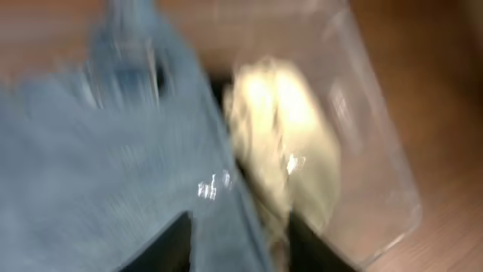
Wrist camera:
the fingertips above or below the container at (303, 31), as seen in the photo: below
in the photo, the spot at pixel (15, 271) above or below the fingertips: below
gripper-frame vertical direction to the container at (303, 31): up
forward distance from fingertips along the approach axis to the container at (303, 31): 0.39 m
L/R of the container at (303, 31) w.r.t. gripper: right
